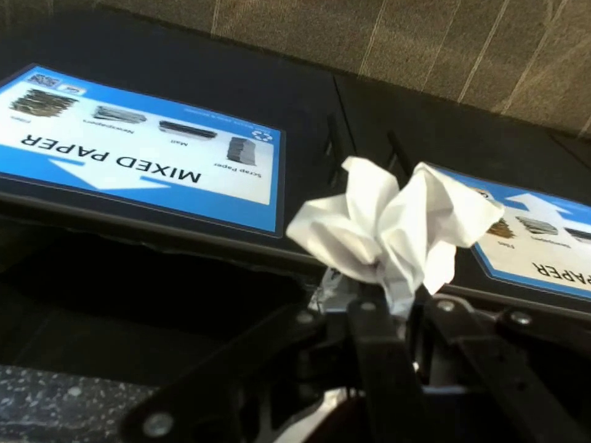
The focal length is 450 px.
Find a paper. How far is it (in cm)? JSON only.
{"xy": [396, 228], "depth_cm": 13.7}
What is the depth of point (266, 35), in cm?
90.0
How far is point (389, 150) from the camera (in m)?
0.58
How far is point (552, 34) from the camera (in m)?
0.91
